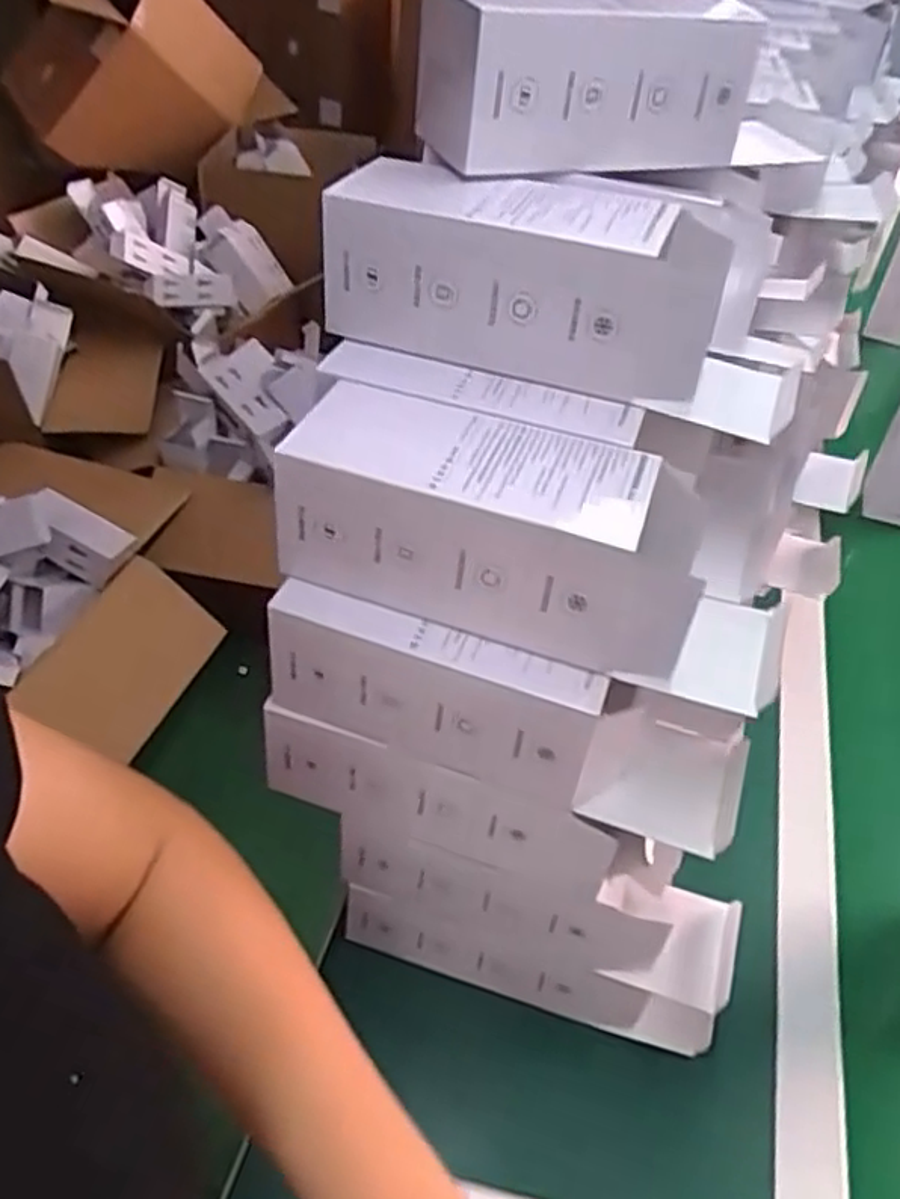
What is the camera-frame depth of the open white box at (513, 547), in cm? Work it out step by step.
Edges: (274, 463), (700, 585)
Real span across the line of sight ≈ 20.5 cm
Apparent span = sqrt((700 - 274)^2 + (585 - 463)^2) = 443 px
Focal length ≈ 890 px
Depth = focal length * real span / apparent span = 890 * 20.5 / 443 = 41.2 cm
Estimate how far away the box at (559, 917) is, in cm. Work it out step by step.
Edges: (340, 852), (733, 960)
Real span across the line of sight ≈ 24.2 cm
Apparent span = sqrt((733 - 340)^2 + (960 - 852)^2) = 408 px
Depth = focal length * real span / apparent span = 890 * 24.2 / 408 = 52.8 cm
